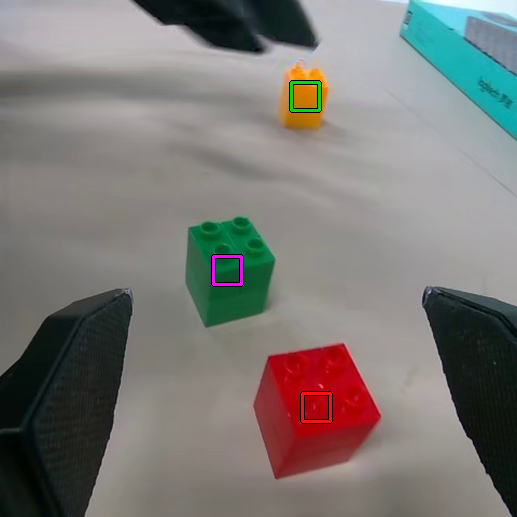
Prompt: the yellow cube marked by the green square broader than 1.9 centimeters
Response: yes

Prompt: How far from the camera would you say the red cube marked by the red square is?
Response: 13.4 centimeters

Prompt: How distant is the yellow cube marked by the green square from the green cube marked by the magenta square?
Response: 20.4 centimeters

